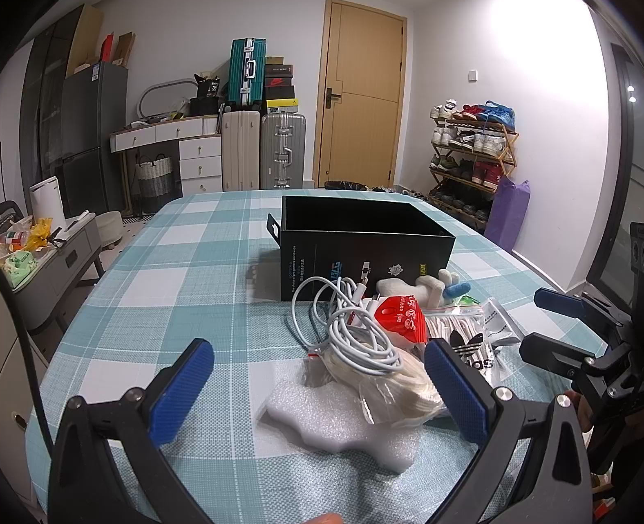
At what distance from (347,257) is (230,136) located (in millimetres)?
1857

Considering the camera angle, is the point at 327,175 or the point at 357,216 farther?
the point at 327,175

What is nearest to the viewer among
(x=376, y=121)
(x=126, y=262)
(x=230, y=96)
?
(x=126, y=262)

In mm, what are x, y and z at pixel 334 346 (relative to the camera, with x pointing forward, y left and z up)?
(138, -7, -48)

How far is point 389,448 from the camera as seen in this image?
101 mm

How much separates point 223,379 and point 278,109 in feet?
6.75

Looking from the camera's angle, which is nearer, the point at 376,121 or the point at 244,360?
the point at 244,360

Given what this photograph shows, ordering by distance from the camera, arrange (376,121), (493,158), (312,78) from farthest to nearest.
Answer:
1. (376,121)
2. (312,78)
3. (493,158)

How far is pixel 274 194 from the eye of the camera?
0.60 meters

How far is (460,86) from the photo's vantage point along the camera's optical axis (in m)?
1.48

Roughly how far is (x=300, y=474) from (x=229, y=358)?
0.10 metres

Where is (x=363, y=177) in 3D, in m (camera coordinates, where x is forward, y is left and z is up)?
(2.619, -0.449, 0.926)

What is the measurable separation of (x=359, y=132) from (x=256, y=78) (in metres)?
1.22

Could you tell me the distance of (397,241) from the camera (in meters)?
0.22

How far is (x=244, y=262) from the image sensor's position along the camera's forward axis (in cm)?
30.3

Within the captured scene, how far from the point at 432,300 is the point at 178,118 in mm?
2087

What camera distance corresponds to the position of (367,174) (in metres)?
2.62

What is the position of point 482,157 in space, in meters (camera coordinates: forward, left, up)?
(1.286, -1.041, 0.684)

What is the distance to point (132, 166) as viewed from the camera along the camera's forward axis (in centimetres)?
161.9

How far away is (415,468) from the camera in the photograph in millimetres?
105

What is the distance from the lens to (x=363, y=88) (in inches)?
82.75

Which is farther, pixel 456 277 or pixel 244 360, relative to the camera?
pixel 456 277

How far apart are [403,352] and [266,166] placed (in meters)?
1.93
